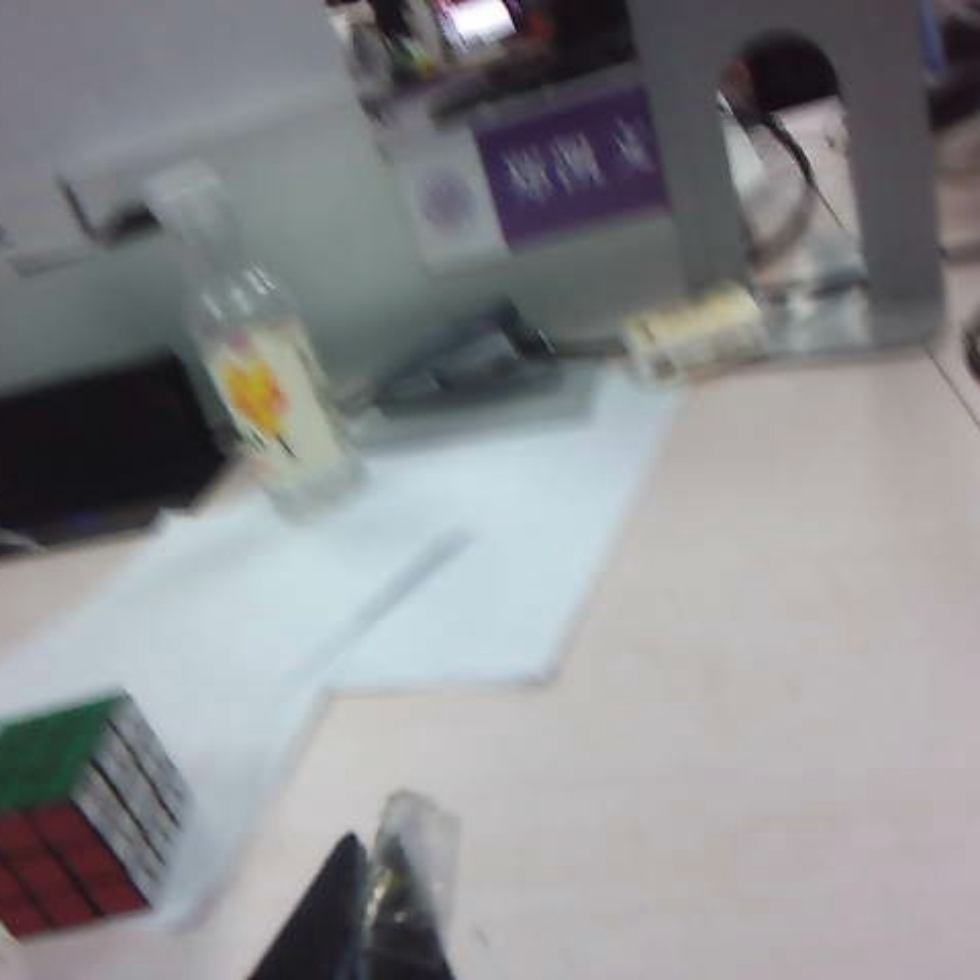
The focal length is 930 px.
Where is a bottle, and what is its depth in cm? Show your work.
Position in the image: (246, 325)
Edge pixels: (178, 167), (322, 503)
Size in pixels = √((322 - 178)² + (503 - 167)²) = 366 px
Real size ≈ 20.9 cm
Distance from the camera = focal length × real size / size in pixels = 930 × 20.9 / 366 = 53.1 cm
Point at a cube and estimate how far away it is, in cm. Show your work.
Position in the image: (60, 827)
Edge pixels: (35, 716), (87, 921)
Size in pixels = √((87 - 35)² + (921 - 716)²) = 211 px
Real size ≈ 7.8 cm
Distance from the camera = focal length × real size / size in pixels = 930 × 7.8 / 211 = 34.4 cm
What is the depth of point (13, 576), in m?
0.645
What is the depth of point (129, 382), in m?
0.712
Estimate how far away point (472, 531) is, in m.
0.498
